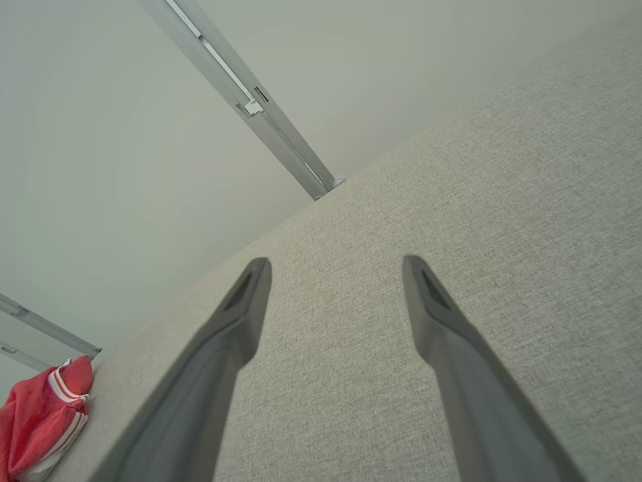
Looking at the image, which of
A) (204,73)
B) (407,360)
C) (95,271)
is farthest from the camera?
(95,271)

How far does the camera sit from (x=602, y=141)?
220 millimetres

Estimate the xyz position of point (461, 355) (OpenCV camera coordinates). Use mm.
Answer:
(32, 26, 73)

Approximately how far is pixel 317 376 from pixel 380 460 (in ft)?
0.241

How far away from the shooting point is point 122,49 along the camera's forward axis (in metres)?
0.564

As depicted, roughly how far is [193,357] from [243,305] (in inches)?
0.74

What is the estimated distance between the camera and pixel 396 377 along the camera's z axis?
201mm

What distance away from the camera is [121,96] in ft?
2.015

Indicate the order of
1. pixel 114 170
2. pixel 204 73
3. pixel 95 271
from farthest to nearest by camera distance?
pixel 95 271 > pixel 114 170 > pixel 204 73

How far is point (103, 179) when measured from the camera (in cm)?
71.8

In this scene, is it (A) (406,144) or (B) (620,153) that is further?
(A) (406,144)

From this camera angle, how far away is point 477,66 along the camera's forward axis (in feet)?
1.929

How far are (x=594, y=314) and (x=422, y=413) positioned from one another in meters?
0.101

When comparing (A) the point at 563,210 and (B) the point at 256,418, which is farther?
(B) the point at 256,418

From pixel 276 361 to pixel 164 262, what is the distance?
0.700 m

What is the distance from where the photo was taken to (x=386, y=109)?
0.644 meters

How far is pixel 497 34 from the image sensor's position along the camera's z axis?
55.4cm

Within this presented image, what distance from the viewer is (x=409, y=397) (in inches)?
7.44

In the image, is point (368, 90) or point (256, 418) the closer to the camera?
point (256, 418)

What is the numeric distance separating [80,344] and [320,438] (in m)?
1.186

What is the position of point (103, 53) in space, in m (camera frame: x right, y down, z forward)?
(-0.382, -0.330, 0.567)

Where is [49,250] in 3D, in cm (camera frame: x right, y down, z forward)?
(-70.3, 2.5, 83.9)

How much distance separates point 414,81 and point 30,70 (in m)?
0.703
